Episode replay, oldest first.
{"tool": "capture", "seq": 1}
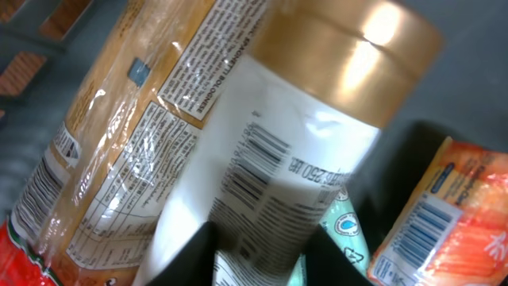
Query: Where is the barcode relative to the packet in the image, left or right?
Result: left
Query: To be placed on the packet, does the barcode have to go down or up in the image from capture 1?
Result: down
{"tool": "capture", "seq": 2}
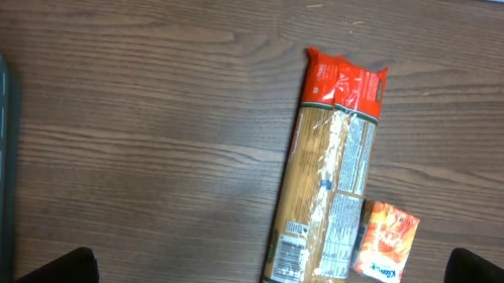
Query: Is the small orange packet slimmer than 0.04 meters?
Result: No.
